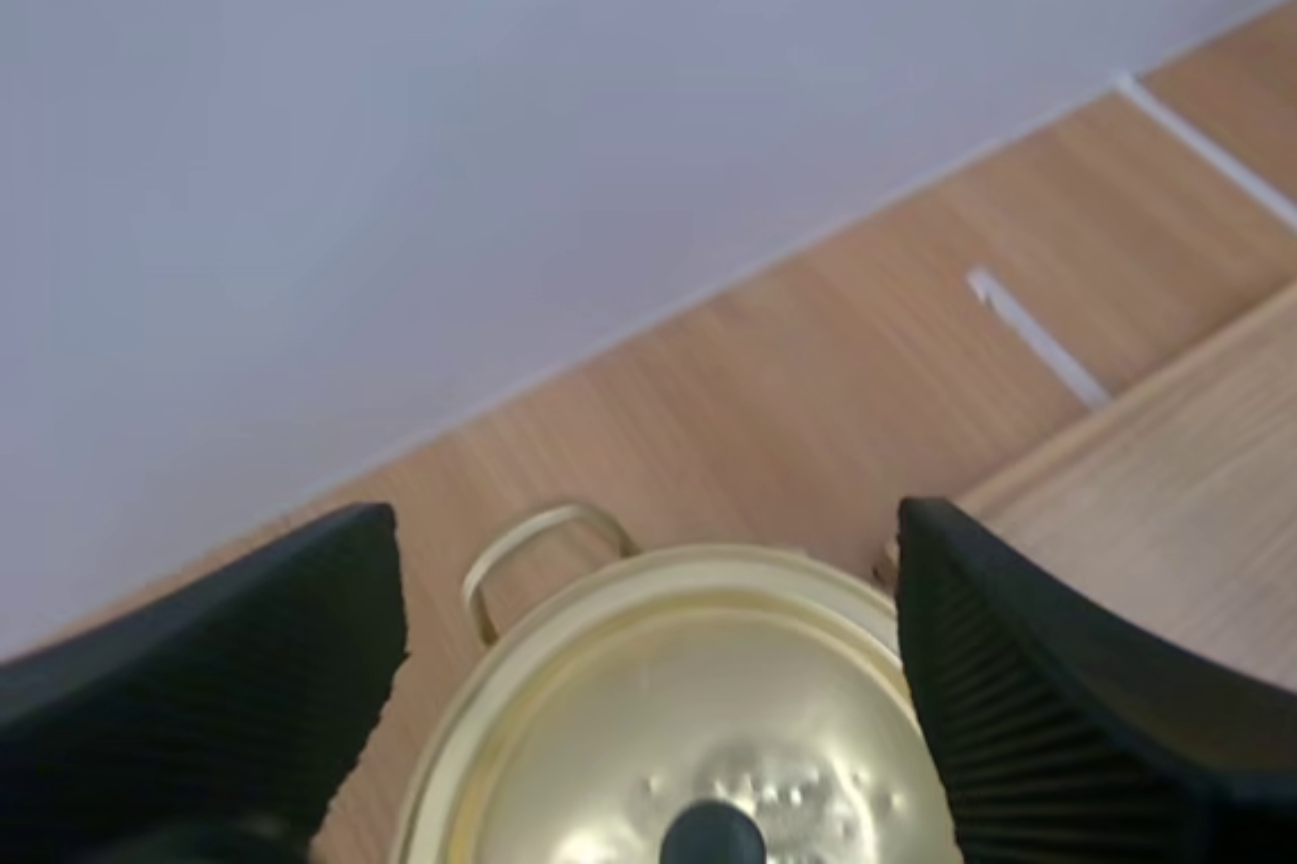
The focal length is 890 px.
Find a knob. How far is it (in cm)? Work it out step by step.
Location: (708, 833)
Opposite edges: (667, 831), (760, 831)
Size in pixels = 760 - 667 = 93 px
True size ≈ 2.3 cm
Distance from the camera = focal length * true size / size in pixels = 890 * 2.3 / 93 = 22.0 cm
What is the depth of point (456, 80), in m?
0.25
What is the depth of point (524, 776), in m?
0.25
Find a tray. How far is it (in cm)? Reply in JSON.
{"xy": [1225, 502], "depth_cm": 35.6}
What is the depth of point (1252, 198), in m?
0.46
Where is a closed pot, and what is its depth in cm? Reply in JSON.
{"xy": [592, 731], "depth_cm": 25.3}
